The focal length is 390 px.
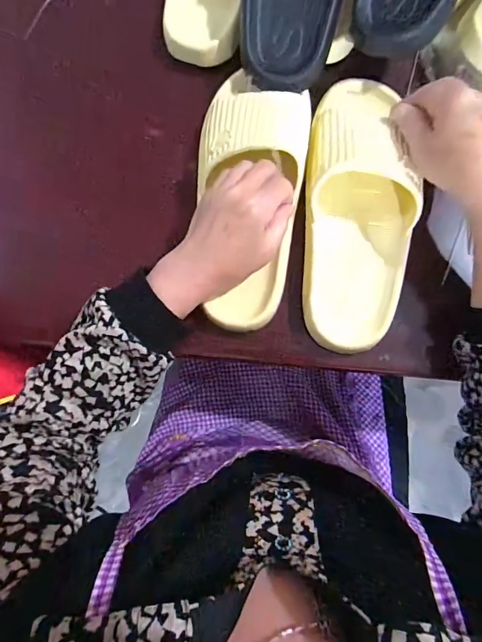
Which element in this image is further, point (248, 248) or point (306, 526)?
point (248, 248)

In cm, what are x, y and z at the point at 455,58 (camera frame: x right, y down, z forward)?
(21.3, -26.1, 39.0)

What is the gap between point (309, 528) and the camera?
0.27 m

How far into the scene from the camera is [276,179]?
1.125 feet

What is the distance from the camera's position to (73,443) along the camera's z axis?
331mm

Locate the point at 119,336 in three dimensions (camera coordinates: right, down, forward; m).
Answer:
(-0.099, 0.013, 0.320)

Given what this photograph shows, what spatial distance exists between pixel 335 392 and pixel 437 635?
0.45 m

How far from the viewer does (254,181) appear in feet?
1.10

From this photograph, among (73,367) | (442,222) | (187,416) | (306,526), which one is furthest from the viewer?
(187,416)

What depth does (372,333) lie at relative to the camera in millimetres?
359

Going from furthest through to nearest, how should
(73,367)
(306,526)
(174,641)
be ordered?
1. (73,367)
2. (306,526)
3. (174,641)

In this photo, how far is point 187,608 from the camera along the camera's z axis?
179mm

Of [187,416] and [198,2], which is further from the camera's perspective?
[187,416]

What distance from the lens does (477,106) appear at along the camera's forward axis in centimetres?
29.6

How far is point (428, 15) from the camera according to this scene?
34.1 cm

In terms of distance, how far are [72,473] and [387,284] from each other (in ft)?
1.04

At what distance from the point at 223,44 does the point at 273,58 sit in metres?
0.07

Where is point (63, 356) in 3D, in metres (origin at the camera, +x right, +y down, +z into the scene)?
(-0.150, 0.030, 0.333)

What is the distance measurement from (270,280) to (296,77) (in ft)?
0.64

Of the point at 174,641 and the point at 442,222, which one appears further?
the point at 442,222

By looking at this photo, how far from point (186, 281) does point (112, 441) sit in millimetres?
898

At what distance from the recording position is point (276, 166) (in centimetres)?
34.7

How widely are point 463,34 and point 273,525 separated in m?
0.47
